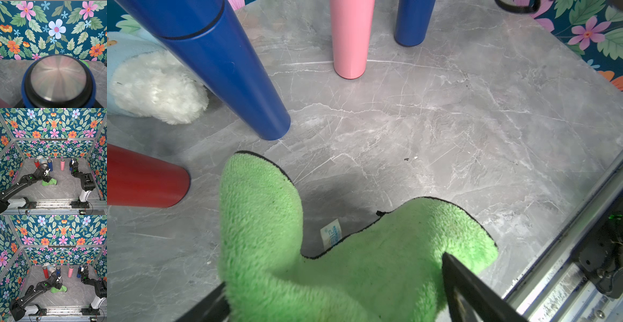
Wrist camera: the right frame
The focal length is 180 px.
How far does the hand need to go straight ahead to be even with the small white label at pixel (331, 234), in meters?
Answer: 0.141 m
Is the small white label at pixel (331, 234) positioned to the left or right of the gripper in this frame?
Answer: left
